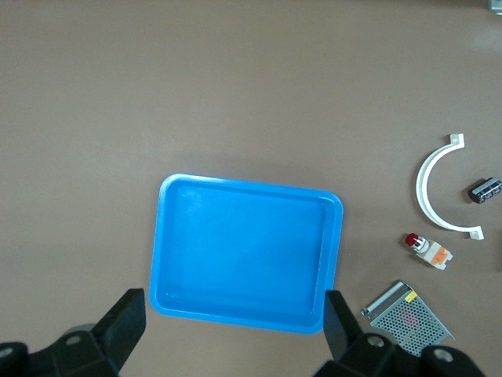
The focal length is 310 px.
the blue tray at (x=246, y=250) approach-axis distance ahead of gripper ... 41 cm
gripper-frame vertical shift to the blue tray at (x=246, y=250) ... down 9 cm
